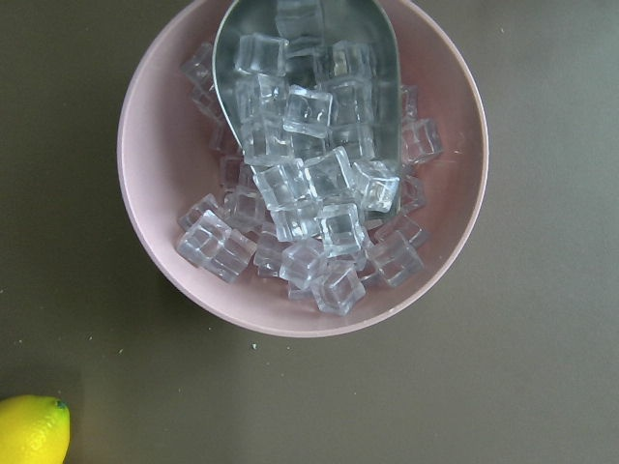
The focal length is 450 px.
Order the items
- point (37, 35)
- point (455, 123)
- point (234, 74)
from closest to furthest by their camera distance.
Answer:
point (234, 74) → point (455, 123) → point (37, 35)

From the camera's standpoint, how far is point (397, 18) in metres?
0.249

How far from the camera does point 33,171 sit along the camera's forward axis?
0.329 m

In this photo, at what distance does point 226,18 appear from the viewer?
227mm

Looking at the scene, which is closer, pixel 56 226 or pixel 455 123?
pixel 455 123

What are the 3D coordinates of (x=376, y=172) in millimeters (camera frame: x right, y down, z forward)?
(36, -32, 247)

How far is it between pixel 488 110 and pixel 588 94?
79 mm

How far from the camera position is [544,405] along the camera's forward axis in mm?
344

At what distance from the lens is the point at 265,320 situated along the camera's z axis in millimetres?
251

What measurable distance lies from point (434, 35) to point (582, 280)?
0.227m

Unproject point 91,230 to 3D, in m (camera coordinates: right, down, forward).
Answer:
(-0.162, 0.000, 0.331)

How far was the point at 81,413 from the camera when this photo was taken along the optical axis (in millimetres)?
331

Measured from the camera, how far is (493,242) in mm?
342

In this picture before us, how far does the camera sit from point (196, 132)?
0.982 feet

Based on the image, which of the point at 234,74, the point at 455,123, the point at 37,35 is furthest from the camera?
the point at 37,35

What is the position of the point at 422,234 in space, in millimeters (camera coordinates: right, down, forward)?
(69, 2, 276)

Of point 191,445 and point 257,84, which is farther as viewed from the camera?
point 191,445

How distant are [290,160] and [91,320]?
20.2cm

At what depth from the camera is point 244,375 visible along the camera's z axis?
0.335m

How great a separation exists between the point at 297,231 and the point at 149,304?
0.482ft

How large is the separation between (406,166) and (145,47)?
21.2cm

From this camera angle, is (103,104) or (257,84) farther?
(103,104)

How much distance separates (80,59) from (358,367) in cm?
30.9
